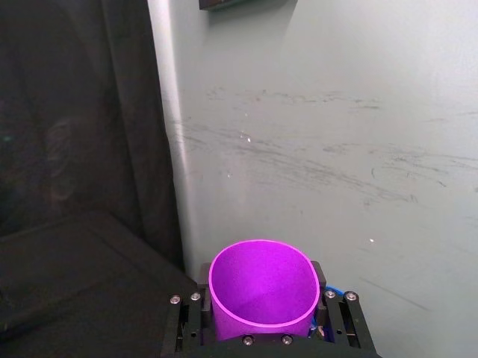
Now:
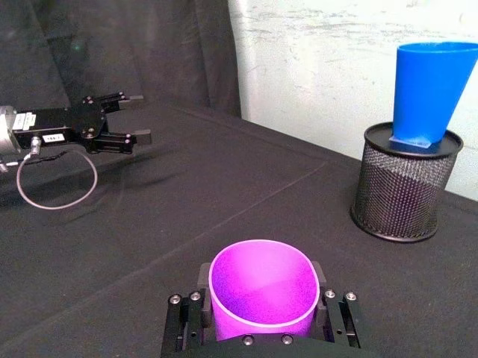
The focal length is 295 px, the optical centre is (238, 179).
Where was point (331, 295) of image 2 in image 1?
on the gripper
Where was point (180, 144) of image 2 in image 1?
[74, 303]
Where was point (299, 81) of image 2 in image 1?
[233, 195]
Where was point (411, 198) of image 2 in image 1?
out of view
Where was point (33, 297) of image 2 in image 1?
out of view
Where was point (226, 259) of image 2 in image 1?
moved
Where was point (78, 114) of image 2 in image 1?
out of view
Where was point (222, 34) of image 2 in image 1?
[155, 143]
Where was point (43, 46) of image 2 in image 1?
out of view
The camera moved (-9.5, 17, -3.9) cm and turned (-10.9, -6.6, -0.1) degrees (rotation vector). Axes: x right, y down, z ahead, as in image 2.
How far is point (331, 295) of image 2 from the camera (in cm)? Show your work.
Same point in image 1: it moves with the camera, so can't triangulate
Estimated depth: about 14.2 cm
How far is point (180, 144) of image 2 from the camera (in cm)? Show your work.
Same point in image 1: (74, 303)
Lens distortion: small
Without the rotation = (74, 303) rotated by (10.9, 6.6, 0.1) degrees = (124, 236)
Parallax in y = 236 - 144 = 92 px
Pixels from centre = 236 - 179 = 57 px
Depth = (focal length * move down - pixels from centre * move ahead) / parallax = (295 * 17 - 57 * (-3.9)) / 92 = (5015 - (-222.3)) / 92 = 5237.3 / 92 = 56.9 cm
